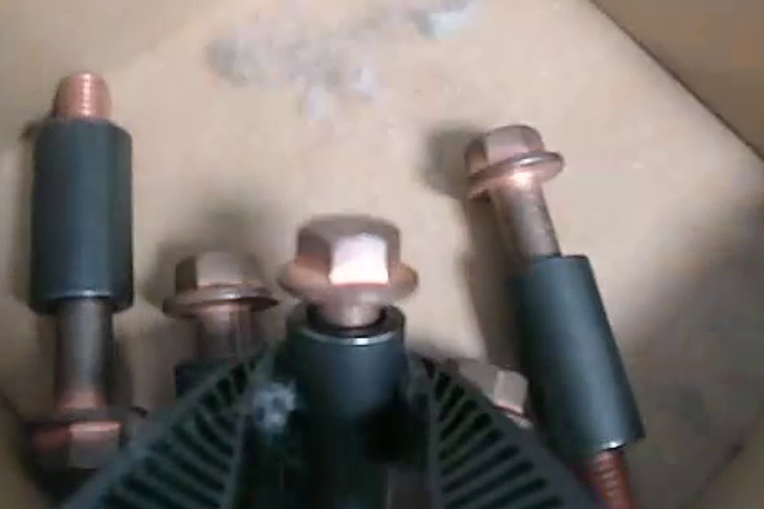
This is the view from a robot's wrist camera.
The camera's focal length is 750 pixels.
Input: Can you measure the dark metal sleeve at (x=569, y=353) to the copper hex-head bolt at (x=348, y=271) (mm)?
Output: roughly 53 mm
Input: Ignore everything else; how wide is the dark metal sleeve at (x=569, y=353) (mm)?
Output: I'd estimate 17 mm.
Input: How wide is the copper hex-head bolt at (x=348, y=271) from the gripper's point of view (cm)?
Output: Something like 1.6 cm.
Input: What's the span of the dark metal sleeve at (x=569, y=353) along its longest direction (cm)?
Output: Maybe 3.5 cm.
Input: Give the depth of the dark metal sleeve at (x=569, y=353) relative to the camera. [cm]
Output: 13.4 cm.
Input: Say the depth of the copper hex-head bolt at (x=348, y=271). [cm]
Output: The camera is 10.2 cm from the copper hex-head bolt at (x=348, y=271).
